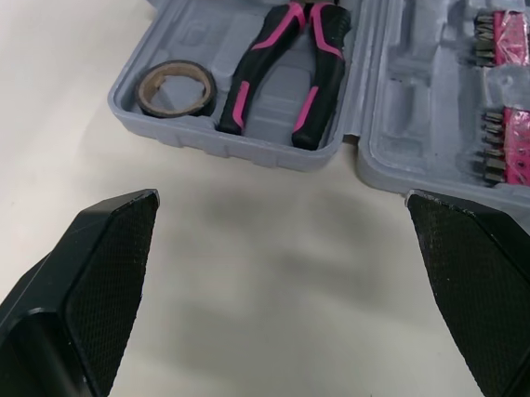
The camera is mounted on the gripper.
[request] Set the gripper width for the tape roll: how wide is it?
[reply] 42 mm
